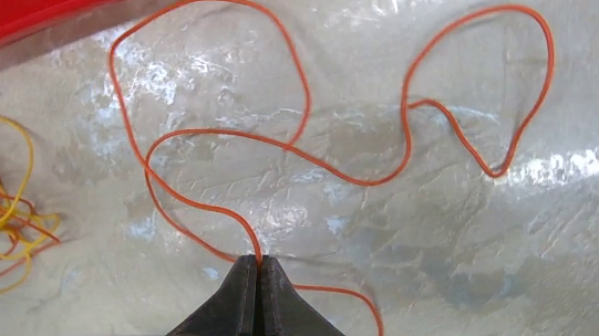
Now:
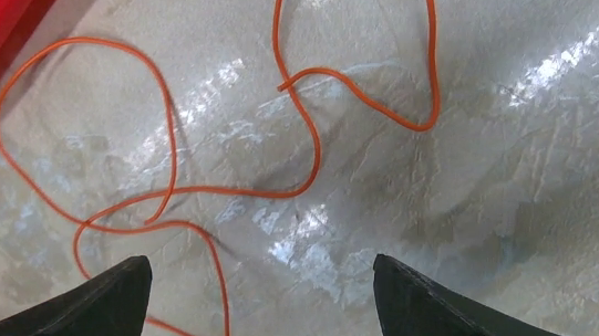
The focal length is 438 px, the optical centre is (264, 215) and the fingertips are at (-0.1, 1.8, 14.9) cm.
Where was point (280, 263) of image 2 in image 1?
[329, 232]
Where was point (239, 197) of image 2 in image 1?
[322, 168]
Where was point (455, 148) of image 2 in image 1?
[505, 197]
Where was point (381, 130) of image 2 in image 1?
[460, 162]
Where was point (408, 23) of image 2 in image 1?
[517, 95]
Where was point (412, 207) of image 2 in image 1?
[453, 227]
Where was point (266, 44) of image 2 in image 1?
[406, 62]
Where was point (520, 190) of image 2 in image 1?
[535, 245]
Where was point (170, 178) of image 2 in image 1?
[271, 129]
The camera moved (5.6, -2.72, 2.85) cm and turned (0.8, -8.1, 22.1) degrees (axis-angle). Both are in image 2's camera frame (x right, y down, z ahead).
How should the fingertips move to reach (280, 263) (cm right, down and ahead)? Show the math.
Same point in image 1: (329, 232)
Lens distortion: small
Corrected for the turn = (329, 232) rotated by (-0.8, 8.1, -22.1) degrees = (395, 200)
Disparity in x = 395 − 280 = 115 px
Pixels from centre = 395 − 264 = 131 px
Depth = (focal length × move right − pixels from centre × move ahead) ÷ disparity = (438 × 5.6 − 131 × 2.85) ÷ 115 = (2452.8 − 373.35) ÷ 115 = 2079.45 ÷ 115 = 18.1 cm
Right of the camera = (x − centre x) × depth ÷ focal length = (280 − 264) × 18.1 ÷ 438 = 0.7 cm
Down from the camera = (y − centre y) × depth ÷ focal length = (263 − 215) × 18.1 ÷ 438 = 2.0 cm
Offset = (right, down, depth) − fingertips = (0.7, 2.0, 18.1) − (-0.1, 1.8, 14.9) = (0.8, 0.2, 3.2) cm
Would closing now pinch that exact spot? no
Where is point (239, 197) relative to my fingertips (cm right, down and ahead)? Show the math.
Same point in image 1: (322, 168)
Lens distortion: small
Corrected for the turn = (322, 168) rotated by (-0.8, 8.1, -22.1) degrees = (363, 142)
Disparity in x = 363 − 239 = 124 px
Pixels from centre = 363 − 264 = 99 px
Depth = (focal length × move right − pixels from centre × move ahead) ÷ disparity = (438 × 5.6 − 99 × 2.85) ÷ 124 = (2452.8 − 282.15) ÷ 124 = 2170.65 ÷ 124 = 17.5 cm
Right of the camera = (x − centre x) × depth ÷ focal length = (239 − 264) × 17.5 ÷ 438 = -1.0 cm
Down from the camera = (y − centre y) × depth ÷ focal length = (197 − 215) × 17.5 ÷ 438 = -0.7 cm
Offset = (right, down, depth) − fingertips = (-1.0, -0.7, 17.5) − (-0.1, 1.8, 14.9) = (-0.9, -2.5, 2.6) cm
Would closing now pinch that exact spot? no
